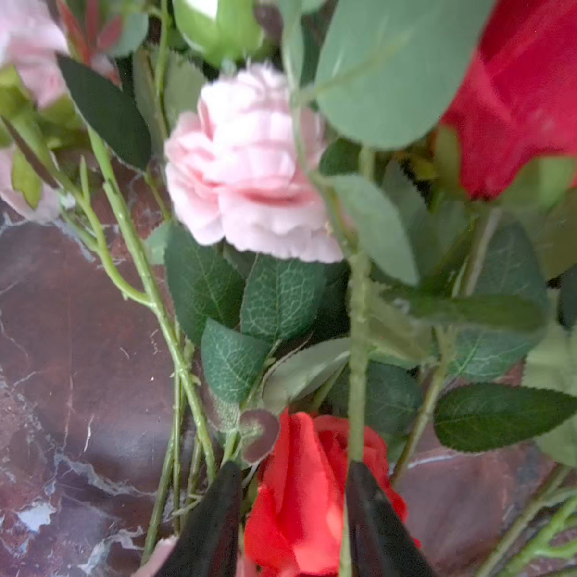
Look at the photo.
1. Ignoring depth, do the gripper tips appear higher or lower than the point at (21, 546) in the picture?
higher
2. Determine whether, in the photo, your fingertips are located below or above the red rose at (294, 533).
above
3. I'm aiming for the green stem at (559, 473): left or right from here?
right
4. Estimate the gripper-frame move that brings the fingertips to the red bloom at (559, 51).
right by 2.3 inches, then up by 3.9 inches, then forward by 0.9 inches
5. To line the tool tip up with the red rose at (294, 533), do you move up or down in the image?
down
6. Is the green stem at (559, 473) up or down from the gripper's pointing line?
down
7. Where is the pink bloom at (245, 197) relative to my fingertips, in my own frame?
left by 0.5 inches, then up by 2.7 inches, then forward by 1.4 inches
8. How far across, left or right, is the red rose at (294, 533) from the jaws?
right by 0.1 inches
